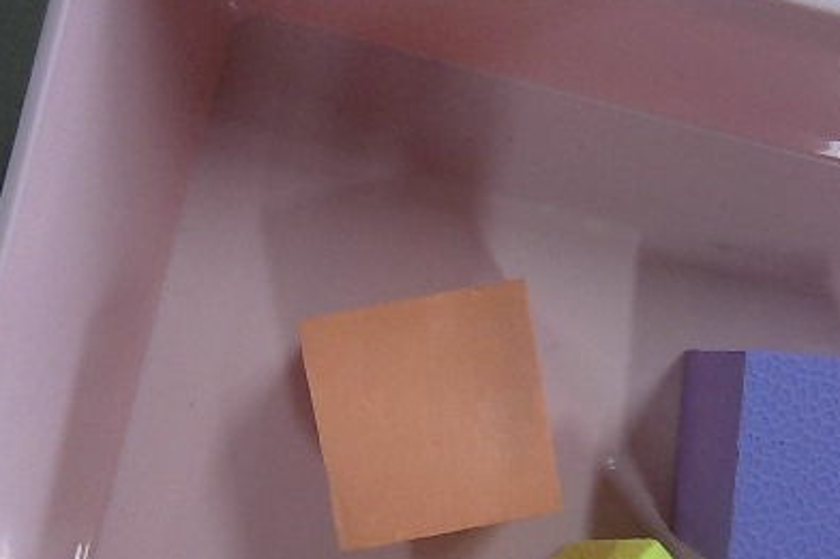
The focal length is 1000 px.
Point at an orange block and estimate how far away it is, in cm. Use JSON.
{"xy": [425, 386], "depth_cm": 26.2}
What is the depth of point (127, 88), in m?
0.259
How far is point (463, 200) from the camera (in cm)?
32.3
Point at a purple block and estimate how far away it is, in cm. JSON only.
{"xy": [817, 463], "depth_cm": 26.7}
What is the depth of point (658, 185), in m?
0.327
